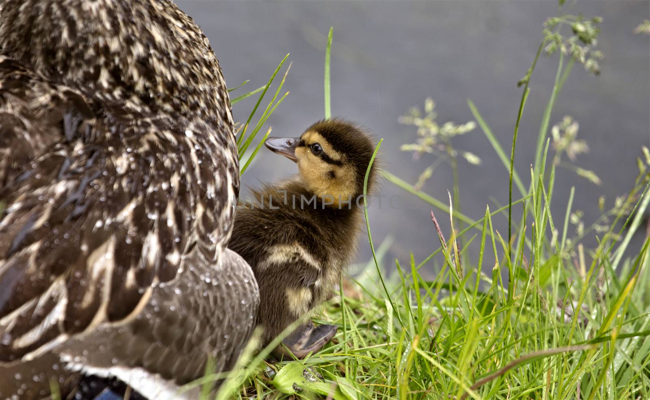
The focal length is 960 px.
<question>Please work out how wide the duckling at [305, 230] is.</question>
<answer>53mm</answer>
